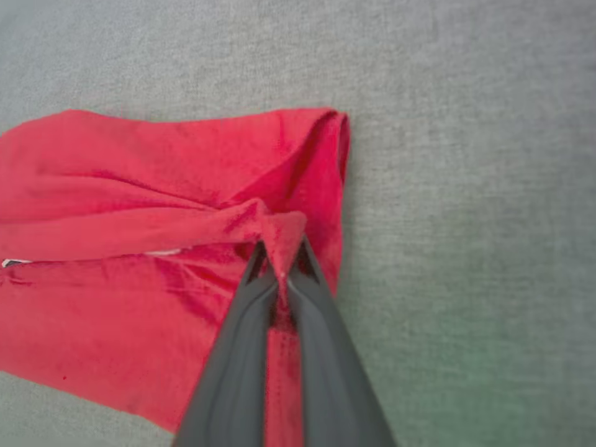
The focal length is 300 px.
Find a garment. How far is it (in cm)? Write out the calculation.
Position in the image: (100, 248)
Edges: (116, 118), (116, 409)
Size in pixels = 409 − 118 = 291 px
True size ≈ 14.9 cm
Distance = focal length × true size / size in pixels = 300 × 14.9 / 291 = 15.4 cm
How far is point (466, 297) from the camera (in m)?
0.097
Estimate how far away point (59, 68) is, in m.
0.213
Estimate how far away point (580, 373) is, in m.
0.083
